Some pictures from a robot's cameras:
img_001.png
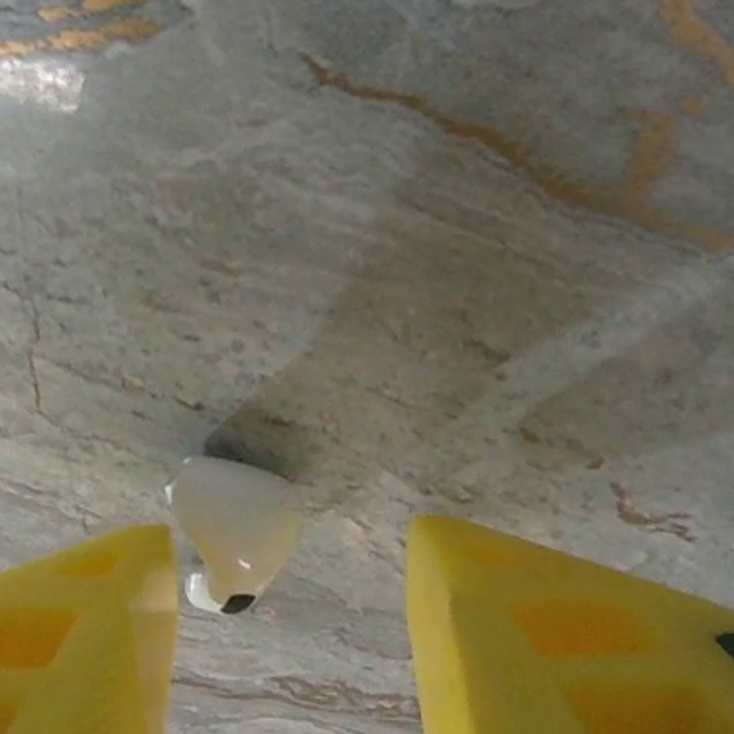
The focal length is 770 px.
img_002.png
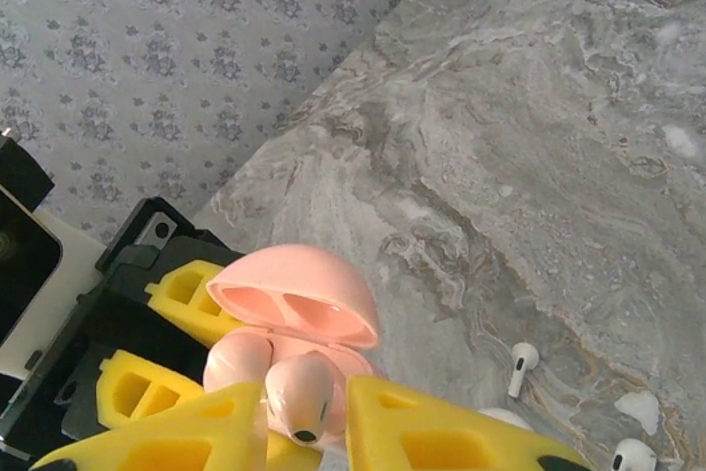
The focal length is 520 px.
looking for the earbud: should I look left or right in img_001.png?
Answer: left
